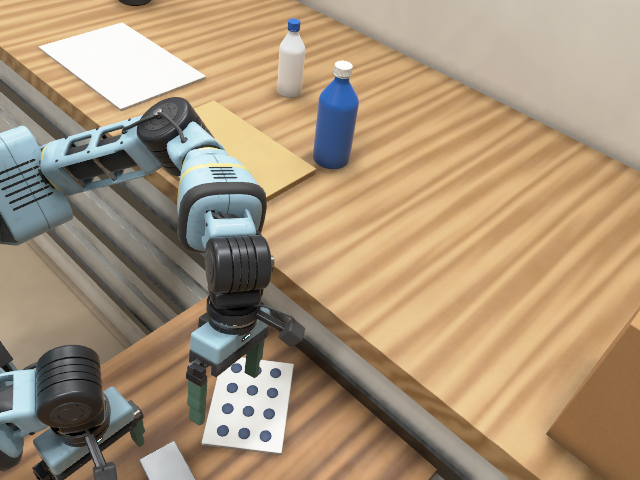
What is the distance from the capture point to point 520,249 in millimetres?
1105

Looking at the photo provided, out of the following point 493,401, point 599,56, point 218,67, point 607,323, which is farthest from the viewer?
point 218,67

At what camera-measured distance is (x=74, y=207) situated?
164.1cm

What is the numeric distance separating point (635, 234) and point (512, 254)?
0.936 ft

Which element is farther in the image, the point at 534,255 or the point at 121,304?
the point at 121,304

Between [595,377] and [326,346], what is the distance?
457mm

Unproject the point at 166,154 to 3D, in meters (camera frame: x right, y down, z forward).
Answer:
(-0.236, -0.131, 0.894)

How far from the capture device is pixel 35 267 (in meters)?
2.219

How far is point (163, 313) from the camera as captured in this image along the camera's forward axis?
163.6 cm

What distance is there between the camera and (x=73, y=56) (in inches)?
56.50

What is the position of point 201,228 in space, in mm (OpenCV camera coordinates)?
(-154, -15, 759)

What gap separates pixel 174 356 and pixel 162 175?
1.176ft

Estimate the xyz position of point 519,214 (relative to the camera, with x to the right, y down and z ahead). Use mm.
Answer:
(404, -52, 1179)

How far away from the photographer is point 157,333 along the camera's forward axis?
1082 millimetres

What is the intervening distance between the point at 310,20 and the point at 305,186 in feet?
2.543

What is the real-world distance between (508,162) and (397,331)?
1.875 ft

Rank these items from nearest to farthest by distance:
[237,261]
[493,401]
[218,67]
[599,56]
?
[237,261]
[493,401]
[599,56]
[218,67]

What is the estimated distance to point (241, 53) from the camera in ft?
5.068

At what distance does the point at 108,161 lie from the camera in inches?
37.18

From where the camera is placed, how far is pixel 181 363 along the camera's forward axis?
1041mm

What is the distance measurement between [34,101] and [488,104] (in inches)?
45.68

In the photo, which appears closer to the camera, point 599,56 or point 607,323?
point 607,323

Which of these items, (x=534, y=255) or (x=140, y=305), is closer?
(x=534, y=255)
